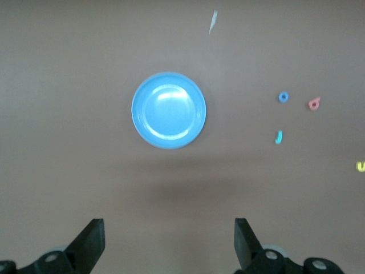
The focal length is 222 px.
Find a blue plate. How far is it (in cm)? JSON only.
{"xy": [169, 110], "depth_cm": 59.9}
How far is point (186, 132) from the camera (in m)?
0.603
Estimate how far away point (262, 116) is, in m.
0.599
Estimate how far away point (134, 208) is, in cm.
64.6
